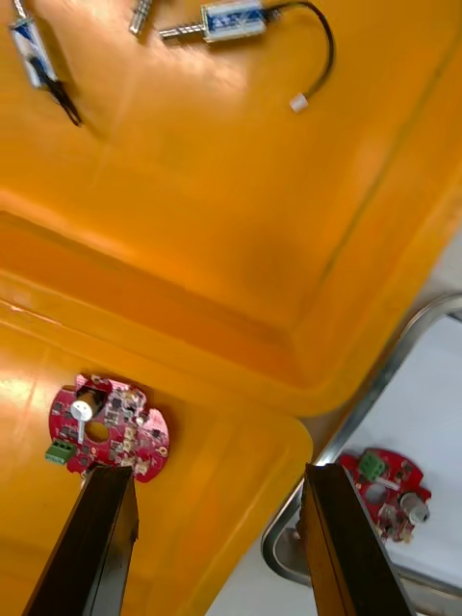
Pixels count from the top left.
Input: Say which is nearer to the lens: the spot at x=381, y=151 or the spot at x=34, y=422.
Output: The spot at x=381, y=151.
Input: Find the distance between the spot at x=448, y=64 and the spot at x=381, y=151.
Output: Approximately 0.054 meters.
Input: Looking at this photo, what's the depth of the spot at x=174, y=230?
Output: Approximately 0.233 meters.
Input: For this image, determine the depth of the spot at x=441, y=556.
Output: Approximately 0.324 meters.
Input: How far is the spot at x=448, y=64 from me, looking through this camera?
Output: Approximately 0.204 meters.
Input: I'd like the distance from the camera to the spot at x=346, y=240.
Output: Approximately 0.235 meters.
Input: I'd like the distance from the camera to the spot at x=70, y=74.
Output: Approximately 0.205 meters.
